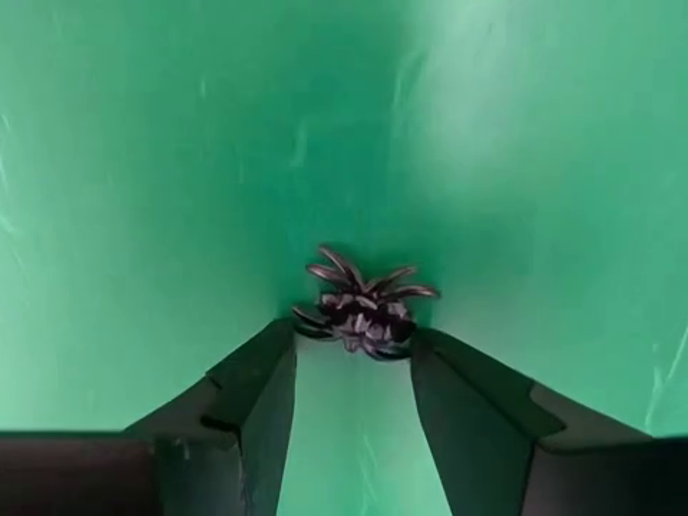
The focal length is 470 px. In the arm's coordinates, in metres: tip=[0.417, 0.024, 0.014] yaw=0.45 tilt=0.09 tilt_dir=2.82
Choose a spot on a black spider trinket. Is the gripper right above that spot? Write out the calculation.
Black spider trinket: pixel (361, 311)
Spot straight below the gripper: (359, 338)
Error right in the picture ≈ -0.001 m
Error up in the picture ≈ 0.009 m
Picture right, in the arm's axes = (cos(yaw), sin(yaw)) = (cos(0.45), sin(0.45)) = (0.900, 0.435)
Picture up, in the arm's axes = (-sin(yaw), cos(yaw)) = (-0.435, 0.900)
Move = error right · picture right + error up · picture up = -0.001 · (0.900, 0.435) + 0.009 · (-0.435, 0.900) = (-0.005, 0.008) m
Target = tip + move = (0.417, 0.024) + (-0.005, 0.008) = (0.412, 0.032) m
Length of the move = √((-0.005)² + 0.008²) = 0.009 m
Lined up (within 0.02 m)? 0.009 < 0.02, so yes
